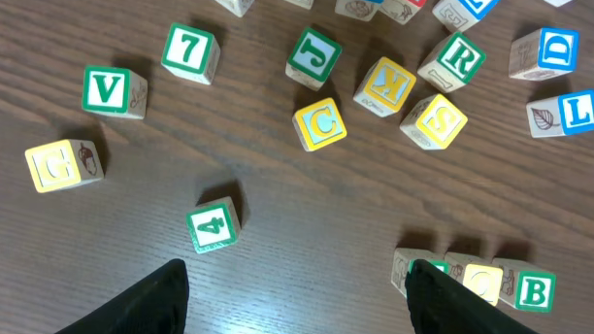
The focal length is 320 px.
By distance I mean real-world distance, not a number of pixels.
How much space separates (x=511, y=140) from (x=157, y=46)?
0.298 meters

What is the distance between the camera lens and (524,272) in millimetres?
237

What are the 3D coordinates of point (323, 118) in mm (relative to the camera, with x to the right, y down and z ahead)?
(19, -34, 222)

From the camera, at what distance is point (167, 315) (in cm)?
8.0

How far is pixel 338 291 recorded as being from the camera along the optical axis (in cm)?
25.8

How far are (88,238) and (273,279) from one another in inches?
5.79

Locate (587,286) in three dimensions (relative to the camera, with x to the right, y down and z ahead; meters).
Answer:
(0.254, 0.105, 0.275)

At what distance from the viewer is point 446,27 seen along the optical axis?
0.258m

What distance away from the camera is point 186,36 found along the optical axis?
21.3cm

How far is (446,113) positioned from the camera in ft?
0.750

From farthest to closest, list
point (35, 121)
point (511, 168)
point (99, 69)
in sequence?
point (511, 168) > point (35, 121) > point (99, 69)

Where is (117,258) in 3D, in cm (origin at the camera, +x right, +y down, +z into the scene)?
(-14.0, 7.2, 24.4)

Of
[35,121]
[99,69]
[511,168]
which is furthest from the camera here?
[511,168]

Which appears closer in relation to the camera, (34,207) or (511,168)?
(34,207)

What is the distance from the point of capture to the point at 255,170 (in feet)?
0.819

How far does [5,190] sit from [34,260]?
0.189ft

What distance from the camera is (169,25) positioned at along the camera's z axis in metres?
0.241

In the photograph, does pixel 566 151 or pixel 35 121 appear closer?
pixel 35 121

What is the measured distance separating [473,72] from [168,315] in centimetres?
24.5

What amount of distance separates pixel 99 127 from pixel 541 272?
355mm

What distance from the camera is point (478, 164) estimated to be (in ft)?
0.865

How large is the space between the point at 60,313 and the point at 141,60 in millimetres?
206

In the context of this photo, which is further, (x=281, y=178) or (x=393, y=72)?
(x=281, y=178)
